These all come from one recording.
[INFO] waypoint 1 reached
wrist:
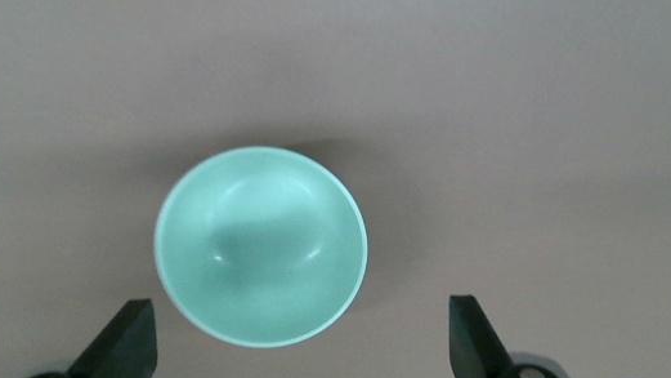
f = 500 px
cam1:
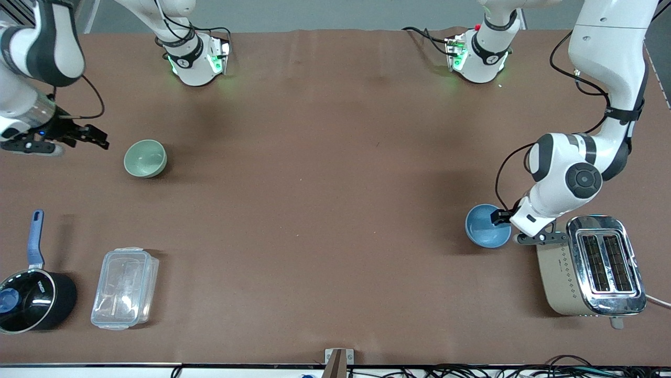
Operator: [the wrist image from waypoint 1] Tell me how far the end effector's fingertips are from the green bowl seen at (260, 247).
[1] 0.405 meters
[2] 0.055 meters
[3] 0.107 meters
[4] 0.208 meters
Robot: 4
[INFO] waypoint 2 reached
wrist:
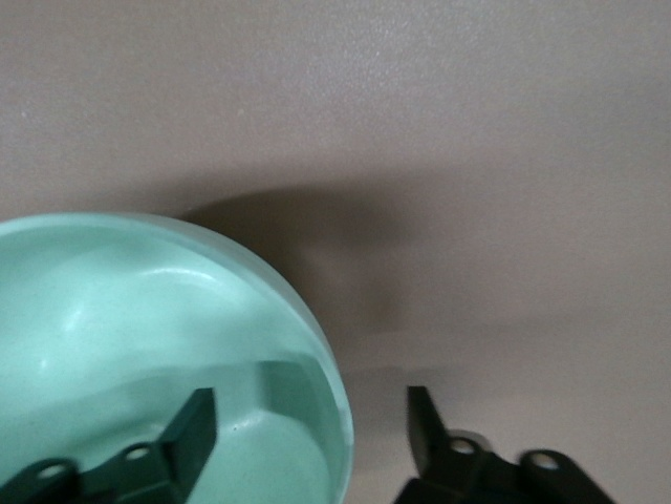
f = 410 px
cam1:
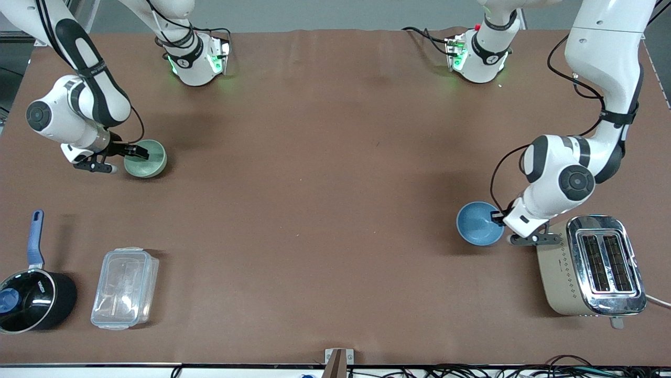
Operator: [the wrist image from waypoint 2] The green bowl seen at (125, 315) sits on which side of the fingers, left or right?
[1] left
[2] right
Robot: 1
